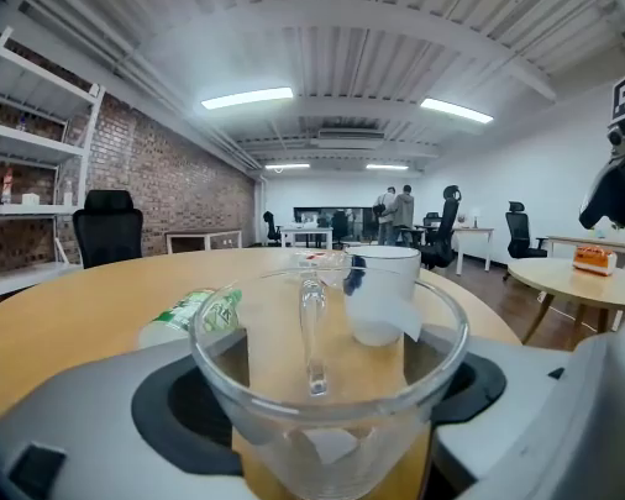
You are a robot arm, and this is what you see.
**Question:** I'd like the distance from the camera to the spot at (245, 83). Reply in plain English.
**Answer:** Roughly 2.11 m from the viewpoint.

**Question:** I need the actual distance from the spot at (173, 270) to the spot at (427, 135), not the on-screen one. Reply in plain English.
**Answer:** About 5.14 m.

**Question:** Work out which of the spot at (166, 232) and the spot at (381, 131) is closer to the camera. Reply in plain English.
**Answer:** Looks like the spot at (166, 232).

**Question:** How distant is the spot at (381, 131) from the spot at (245, 83)? Reply in plain English.
**Answer:** I'd say 2.75 m.

